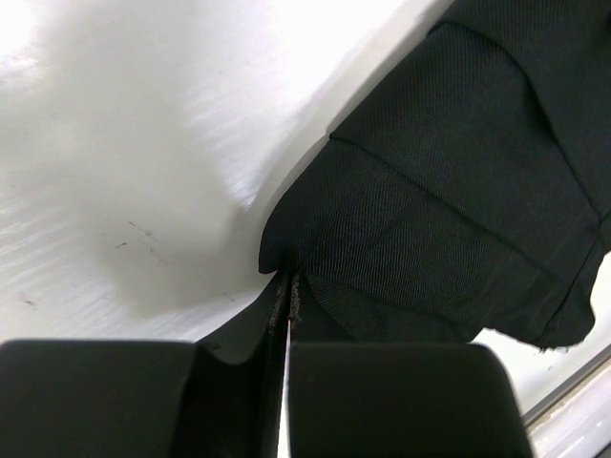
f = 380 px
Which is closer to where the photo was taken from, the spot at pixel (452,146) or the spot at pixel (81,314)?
The spot at pixel (81,314).
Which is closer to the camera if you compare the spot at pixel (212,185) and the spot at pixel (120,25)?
The spot at pixel (120,25).
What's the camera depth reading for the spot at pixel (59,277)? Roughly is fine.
About 5 in.
